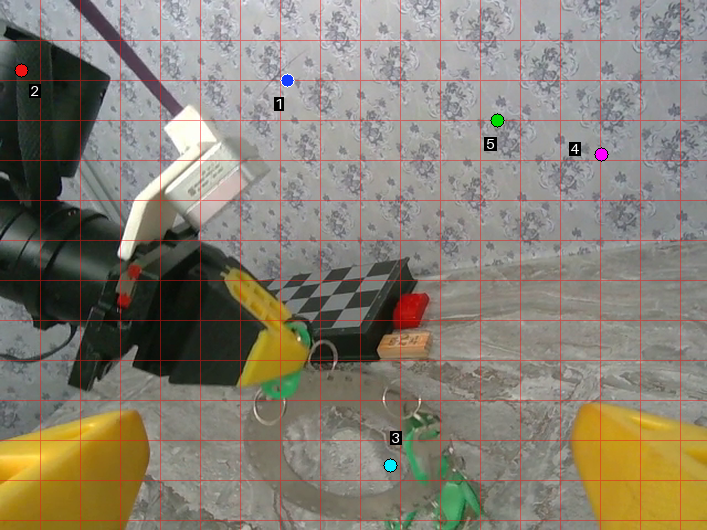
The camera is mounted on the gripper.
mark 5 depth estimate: 54.9 centimetres.
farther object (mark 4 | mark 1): Mark 1.
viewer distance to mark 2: 18.6 centimetres.
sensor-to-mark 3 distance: 37.8 centimetres.
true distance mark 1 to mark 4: 43.5 centimetres.
